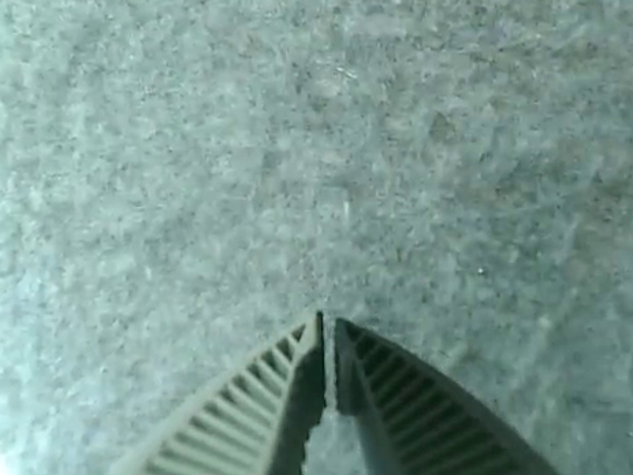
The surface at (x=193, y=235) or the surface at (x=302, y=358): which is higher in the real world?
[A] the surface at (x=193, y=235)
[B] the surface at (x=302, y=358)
[B]
